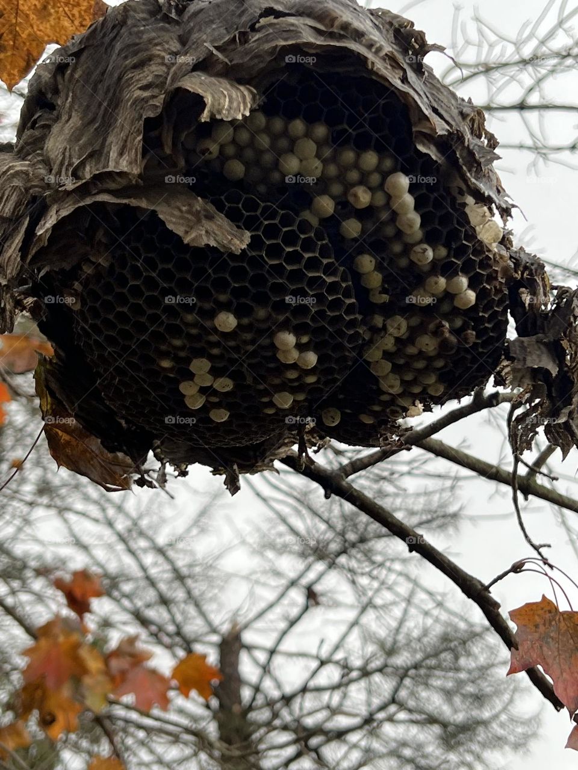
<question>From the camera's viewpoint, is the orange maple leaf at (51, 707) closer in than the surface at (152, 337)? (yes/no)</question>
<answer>no</answer>
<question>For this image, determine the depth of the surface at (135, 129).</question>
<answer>67.1cm</answer>
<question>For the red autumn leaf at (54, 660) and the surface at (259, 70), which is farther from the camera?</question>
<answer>the red autumn leaf at (54, 660)</answer>
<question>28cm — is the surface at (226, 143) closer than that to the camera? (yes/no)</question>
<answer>no</answer>
